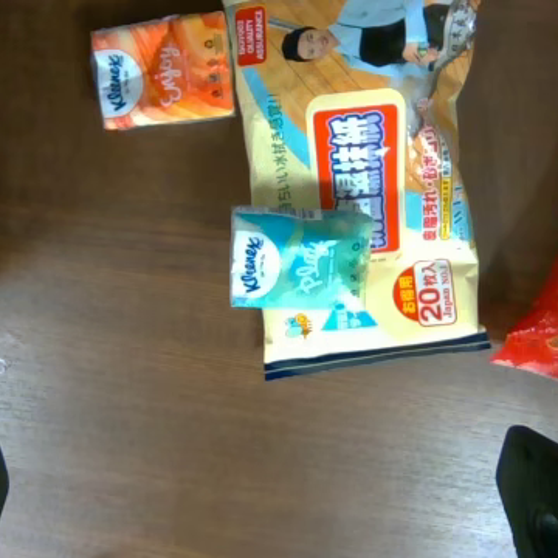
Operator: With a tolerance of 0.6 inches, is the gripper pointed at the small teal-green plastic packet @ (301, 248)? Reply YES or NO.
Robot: NO
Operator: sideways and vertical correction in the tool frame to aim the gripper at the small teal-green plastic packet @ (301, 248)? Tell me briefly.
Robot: You'd move 1.0 inches right and 1.1 inches down.
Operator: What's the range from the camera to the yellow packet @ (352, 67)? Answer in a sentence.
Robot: The yellow packet @ (352, 67) has a depth from the camera of 9.9 inches.
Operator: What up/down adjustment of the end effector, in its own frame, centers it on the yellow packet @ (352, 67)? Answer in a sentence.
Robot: According to the wrist camera, the yellow packet @ (352, 67) sits relative to the claw's center line at 2.3 inches up.
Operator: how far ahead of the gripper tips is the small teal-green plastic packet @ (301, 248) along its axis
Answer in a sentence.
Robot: The fingertips would draw level with the small teal-green plastic packet @ (301, 248) after a forward move of 6.7 inches.
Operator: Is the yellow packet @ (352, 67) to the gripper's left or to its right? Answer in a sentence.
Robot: To grasp the yellow packet @ (352, 67), the jaws have to slide right.
